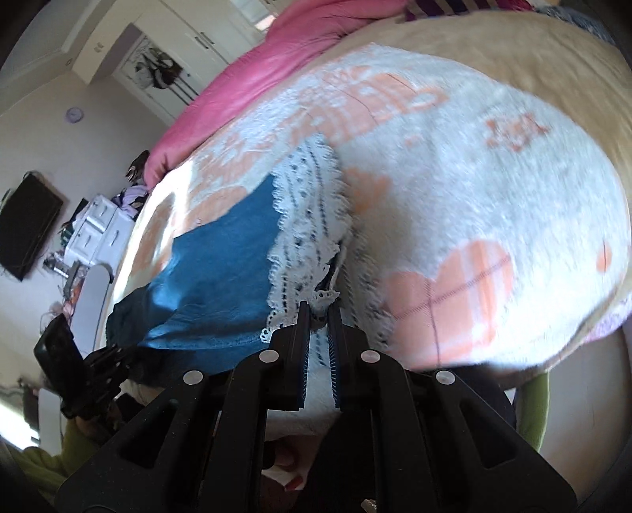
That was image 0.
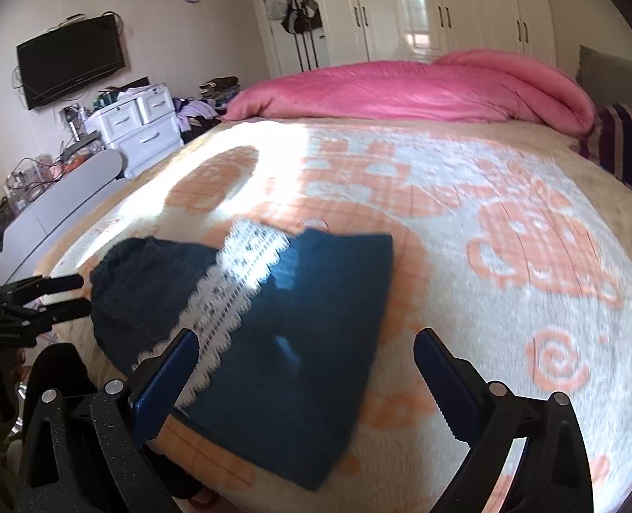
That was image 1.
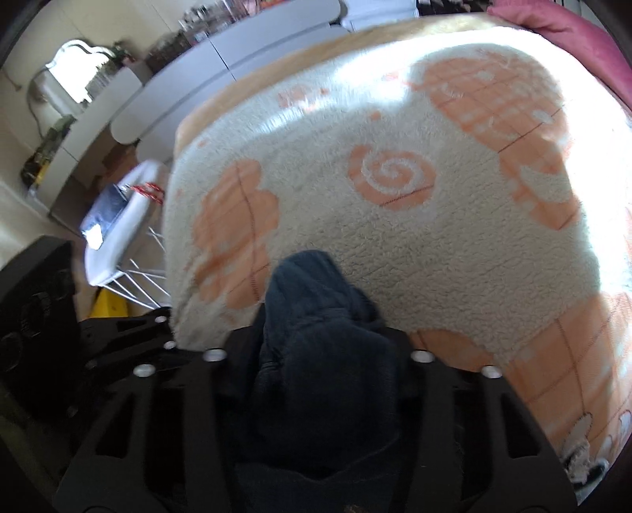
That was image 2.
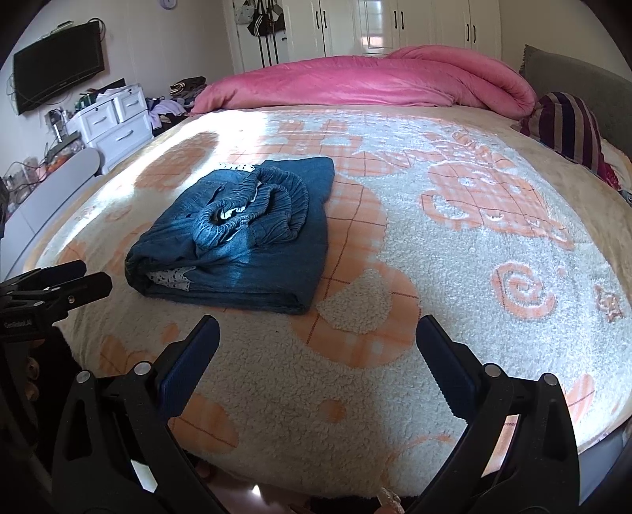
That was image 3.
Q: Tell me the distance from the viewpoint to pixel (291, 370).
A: ~145mm
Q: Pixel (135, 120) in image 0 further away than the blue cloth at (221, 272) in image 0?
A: yes
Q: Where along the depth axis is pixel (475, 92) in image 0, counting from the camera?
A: ~176mm
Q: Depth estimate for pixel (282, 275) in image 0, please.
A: ~164mm
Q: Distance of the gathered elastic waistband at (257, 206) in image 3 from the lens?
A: ~217mm
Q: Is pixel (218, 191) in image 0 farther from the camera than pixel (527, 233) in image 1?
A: yes
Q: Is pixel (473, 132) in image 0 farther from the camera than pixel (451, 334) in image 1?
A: no
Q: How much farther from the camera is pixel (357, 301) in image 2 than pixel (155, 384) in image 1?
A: 40mm
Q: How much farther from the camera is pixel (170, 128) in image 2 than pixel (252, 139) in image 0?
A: 403mm
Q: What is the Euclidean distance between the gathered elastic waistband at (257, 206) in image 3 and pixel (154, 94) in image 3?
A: ~2302mm
